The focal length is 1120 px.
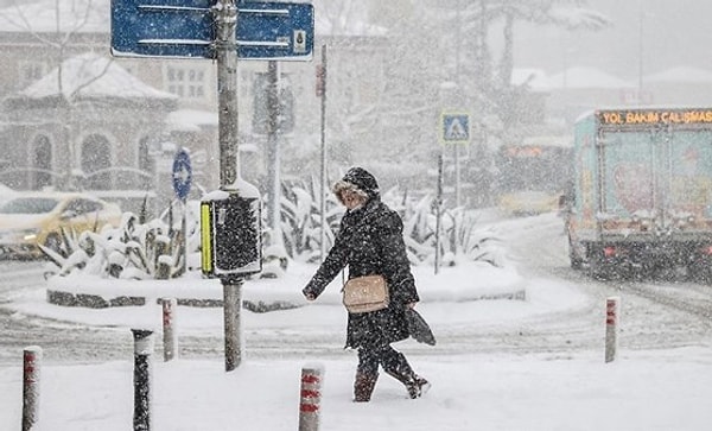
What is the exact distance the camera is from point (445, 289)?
47.2 ft

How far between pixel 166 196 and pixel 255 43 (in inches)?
1313

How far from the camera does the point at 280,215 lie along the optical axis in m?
16.6

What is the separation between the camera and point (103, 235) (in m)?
15.6

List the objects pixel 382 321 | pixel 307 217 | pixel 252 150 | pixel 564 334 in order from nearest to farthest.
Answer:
pixel 382 321 → pixel 564 334 → pixel 307 217 → pixel 252 150

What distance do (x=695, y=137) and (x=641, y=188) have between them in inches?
49.1

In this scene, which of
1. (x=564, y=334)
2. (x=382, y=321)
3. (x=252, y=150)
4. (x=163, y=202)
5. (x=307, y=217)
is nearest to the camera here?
(x=382, y=321)

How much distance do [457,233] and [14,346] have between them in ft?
25.0

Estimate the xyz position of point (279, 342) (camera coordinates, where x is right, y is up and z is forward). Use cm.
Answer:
(-83, -138, 1216)

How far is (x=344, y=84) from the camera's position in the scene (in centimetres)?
5234

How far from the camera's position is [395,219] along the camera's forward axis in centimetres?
795

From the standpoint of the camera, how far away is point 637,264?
19.3m

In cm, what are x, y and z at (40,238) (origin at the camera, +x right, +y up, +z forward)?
(-657, -47, 2328)

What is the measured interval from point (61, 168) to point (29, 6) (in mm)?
12226

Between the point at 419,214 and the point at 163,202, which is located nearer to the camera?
the point at 419,214

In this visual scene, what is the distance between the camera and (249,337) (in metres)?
12.5

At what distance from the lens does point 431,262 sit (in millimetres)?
16344

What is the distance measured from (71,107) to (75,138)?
2207 mm

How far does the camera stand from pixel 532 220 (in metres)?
39.4

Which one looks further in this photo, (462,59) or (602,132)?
(462,59)

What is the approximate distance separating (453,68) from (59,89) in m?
22.3

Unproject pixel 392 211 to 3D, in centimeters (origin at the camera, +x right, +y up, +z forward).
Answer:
(26, 3, 798)
